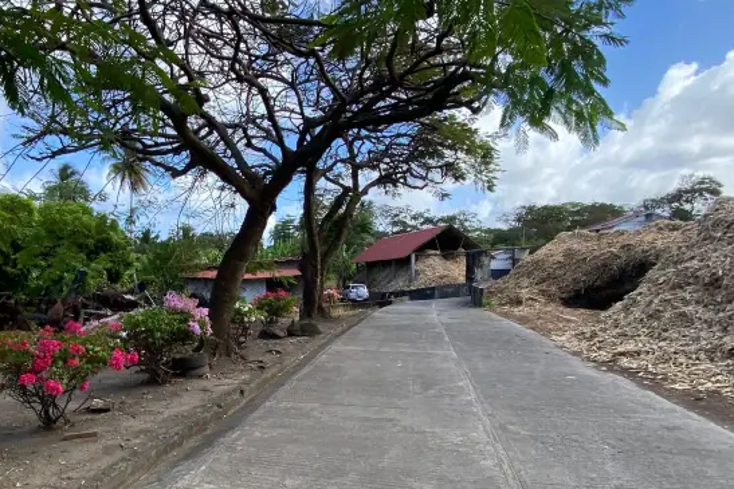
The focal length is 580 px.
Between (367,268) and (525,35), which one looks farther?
(367,268)

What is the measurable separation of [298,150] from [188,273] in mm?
12759

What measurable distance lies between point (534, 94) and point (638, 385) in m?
4.90

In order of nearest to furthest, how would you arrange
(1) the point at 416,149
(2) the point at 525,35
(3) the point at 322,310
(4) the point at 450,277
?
1. (2) the point at 525,35
2. (1) the point at 416,149
3. (3) the point at 322,310
4. (4) the point at 450,277

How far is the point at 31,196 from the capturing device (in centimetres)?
469

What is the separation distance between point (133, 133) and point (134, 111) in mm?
3940

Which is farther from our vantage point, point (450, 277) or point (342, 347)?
point (450, 277)

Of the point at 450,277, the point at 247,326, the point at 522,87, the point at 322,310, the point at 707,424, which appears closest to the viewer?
the point at 522,87

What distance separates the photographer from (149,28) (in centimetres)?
654

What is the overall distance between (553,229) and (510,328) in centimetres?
4629

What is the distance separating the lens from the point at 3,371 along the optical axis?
454 centimetres

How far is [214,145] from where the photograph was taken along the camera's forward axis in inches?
418

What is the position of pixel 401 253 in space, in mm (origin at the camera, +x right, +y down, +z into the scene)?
(2170, 736, 40398)

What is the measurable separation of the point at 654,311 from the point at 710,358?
3.21 metres

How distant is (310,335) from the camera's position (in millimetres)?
13744

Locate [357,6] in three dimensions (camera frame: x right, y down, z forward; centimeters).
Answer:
(-9, -167, 433)

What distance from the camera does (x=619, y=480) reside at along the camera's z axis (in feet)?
13.6

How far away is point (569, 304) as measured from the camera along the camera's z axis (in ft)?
72.4

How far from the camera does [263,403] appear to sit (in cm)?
649

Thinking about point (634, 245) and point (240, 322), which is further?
point (634, 245)

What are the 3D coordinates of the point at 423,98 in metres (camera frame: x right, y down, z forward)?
(0.77, -2.11, 9.02)

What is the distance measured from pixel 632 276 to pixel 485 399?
15.5 meters

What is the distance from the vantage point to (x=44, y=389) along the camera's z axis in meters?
4.54
